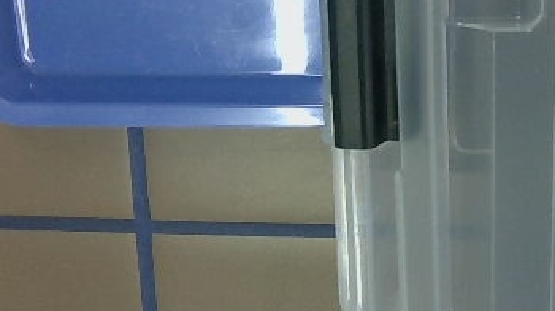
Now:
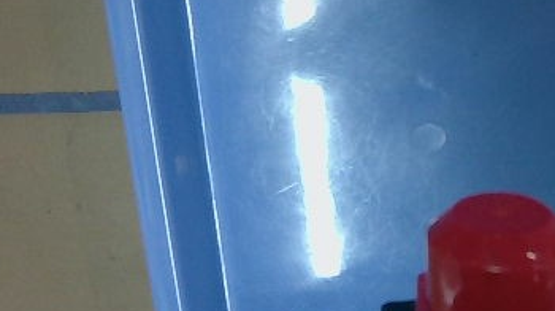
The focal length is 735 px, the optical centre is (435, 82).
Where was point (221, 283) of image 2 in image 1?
[12, 7]
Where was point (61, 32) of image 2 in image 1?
out of view
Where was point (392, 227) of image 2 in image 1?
out of view
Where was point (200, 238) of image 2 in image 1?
out of view
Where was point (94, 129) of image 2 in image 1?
out of view
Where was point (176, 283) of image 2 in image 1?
out of view
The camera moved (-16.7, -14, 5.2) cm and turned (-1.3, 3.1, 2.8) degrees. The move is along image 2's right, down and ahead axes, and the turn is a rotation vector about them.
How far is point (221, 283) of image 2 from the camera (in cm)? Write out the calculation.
Match in image 1: (12, 7)
Lens distortion: small
With the camera's turn undone = (12, 7) rotated by (1.3, -3.1, -2.8) degrees = (-47, 10)
Disparity in y = 10 - 283 = -273 px
Pixels from centre = 10 - 82 = -72 px
Depth = (focal length * move down - pixels from centre * move ahead) / disparity = (735 * (-14) - (-72) * 5.2) / (-273) = (-10290 - (-374.4)) / (-273) = -9915.6 / (-273) = 36.3 cm
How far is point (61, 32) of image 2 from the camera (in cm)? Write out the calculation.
Match in image 1: out of view, so can't triangulate
Depth ≈ 33.0 cm
